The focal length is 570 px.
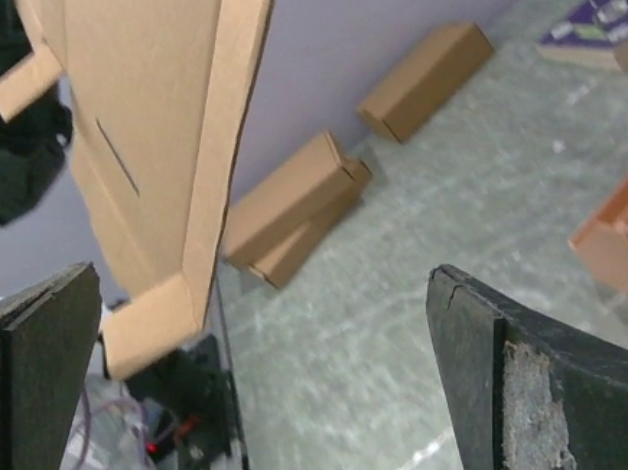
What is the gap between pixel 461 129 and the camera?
2.317 feet

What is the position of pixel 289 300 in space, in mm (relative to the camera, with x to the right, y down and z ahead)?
(-31, 81, 712)

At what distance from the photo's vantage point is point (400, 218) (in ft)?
2.196

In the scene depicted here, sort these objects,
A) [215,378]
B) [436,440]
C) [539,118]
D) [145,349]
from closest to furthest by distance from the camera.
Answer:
[145,349]
[436,440]
[539,118]
[215,378]

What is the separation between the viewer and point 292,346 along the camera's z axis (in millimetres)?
645

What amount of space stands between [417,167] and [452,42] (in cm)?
18.9

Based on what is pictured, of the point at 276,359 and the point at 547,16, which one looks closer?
the point at 276,359

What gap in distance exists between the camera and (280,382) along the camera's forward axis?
2.021 feet

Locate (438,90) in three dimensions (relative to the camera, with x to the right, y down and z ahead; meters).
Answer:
(0.167, -0.196, 0.765)

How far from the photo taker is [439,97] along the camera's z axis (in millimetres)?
769

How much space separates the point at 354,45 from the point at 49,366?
795 mm

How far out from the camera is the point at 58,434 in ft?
0.387

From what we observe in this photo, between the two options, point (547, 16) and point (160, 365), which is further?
point (547, 16)

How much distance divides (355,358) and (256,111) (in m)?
0.436

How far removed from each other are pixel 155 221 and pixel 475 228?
1.374 feet

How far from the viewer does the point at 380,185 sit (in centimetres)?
74.7

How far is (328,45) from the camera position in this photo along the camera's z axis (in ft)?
2.718

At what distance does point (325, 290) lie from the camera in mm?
675

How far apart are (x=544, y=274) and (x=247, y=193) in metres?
0.484

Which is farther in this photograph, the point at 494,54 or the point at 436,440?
the point at 494,54

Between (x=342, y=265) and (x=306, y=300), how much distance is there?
0.197 feet

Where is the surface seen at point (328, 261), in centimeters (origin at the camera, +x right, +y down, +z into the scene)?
(1.7, 3.2, 71.1)

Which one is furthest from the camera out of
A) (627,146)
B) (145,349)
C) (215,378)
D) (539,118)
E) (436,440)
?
(215,378)
